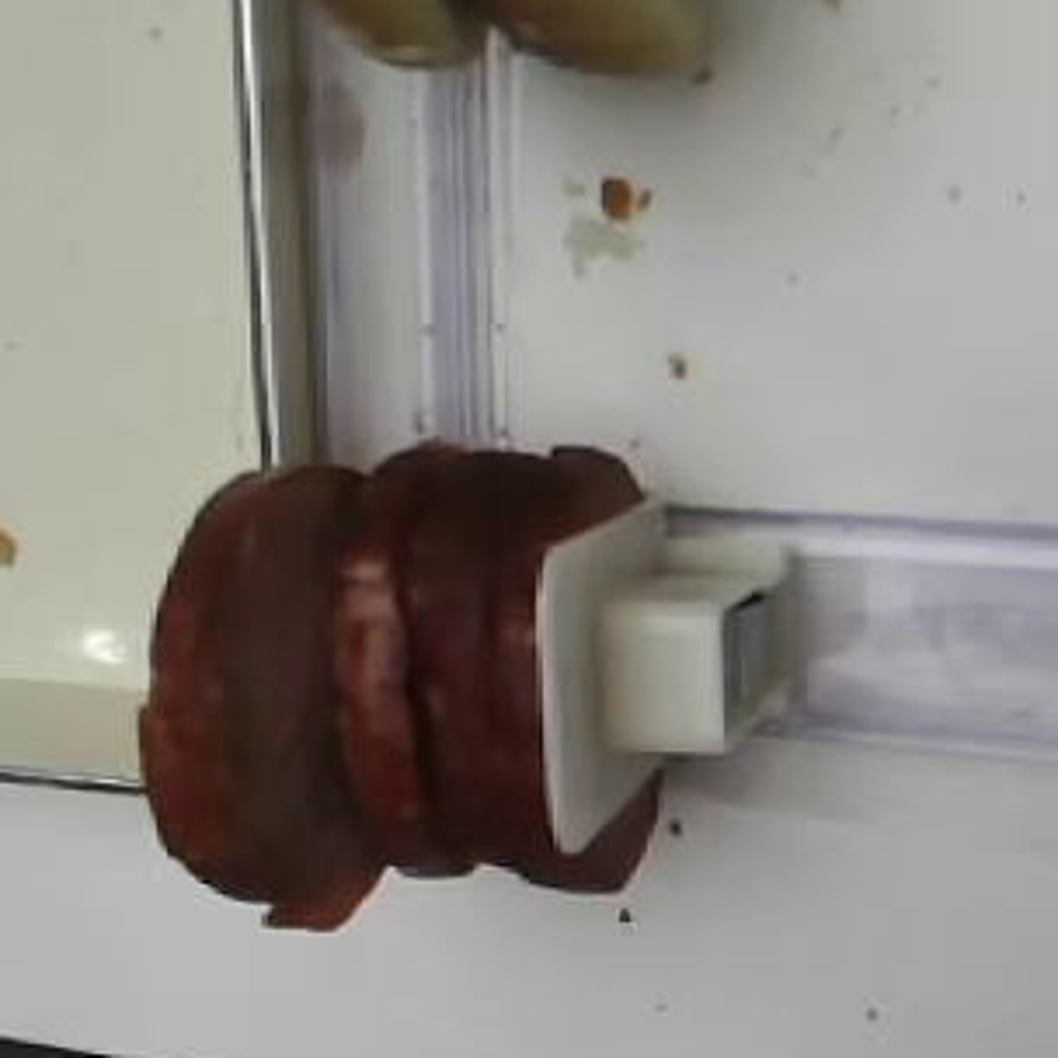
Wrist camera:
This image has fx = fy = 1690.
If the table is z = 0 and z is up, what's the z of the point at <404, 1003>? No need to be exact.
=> Its height is 0cm.
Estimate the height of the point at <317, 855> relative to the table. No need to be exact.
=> Its height is 6cm.
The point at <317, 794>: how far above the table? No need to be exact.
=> It's 6cm up.
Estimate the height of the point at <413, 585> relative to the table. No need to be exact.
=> Its height is 5cm.
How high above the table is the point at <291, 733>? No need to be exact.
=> Its height is 7cm.
